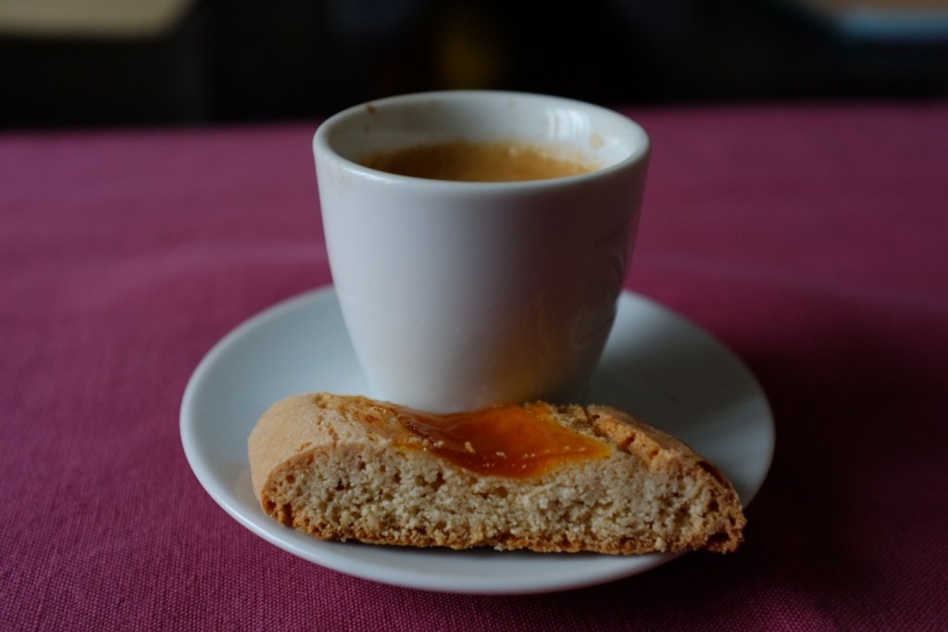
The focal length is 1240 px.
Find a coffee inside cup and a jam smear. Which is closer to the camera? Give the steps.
Coffee inside cup: at (480, 161), depth ≈ 27.5 cm
Jam smear: at (502, 438), depth ≈ 21.8 cm
Comparison: 21.8 < 27.5
Closer to the camera: jam smear
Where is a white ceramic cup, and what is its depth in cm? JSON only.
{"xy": [478, 247], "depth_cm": 22.0}
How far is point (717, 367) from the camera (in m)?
0.256
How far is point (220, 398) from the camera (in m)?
0.240
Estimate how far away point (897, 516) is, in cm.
23.1
